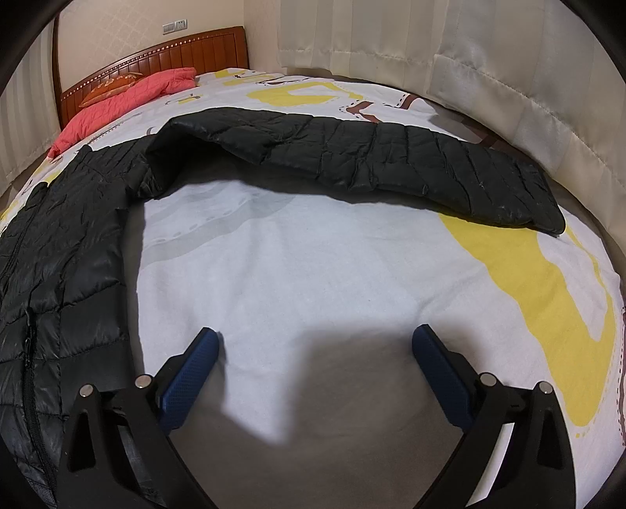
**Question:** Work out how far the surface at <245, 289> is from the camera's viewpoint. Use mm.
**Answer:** Depth: 125 mm.

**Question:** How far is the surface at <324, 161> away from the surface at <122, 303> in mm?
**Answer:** ~172 mm

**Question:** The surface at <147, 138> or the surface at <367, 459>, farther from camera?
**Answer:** The surface at <147, 138> is deeper.

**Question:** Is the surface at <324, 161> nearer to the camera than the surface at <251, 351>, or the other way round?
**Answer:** Pretty sure it's the surface at <251, 351>.

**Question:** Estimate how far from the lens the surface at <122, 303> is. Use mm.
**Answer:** Its depth is about 110 mm.

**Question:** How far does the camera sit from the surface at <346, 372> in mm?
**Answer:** Its depth is about 98 mm.

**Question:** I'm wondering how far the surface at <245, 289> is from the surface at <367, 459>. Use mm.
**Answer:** Around 104 mm.

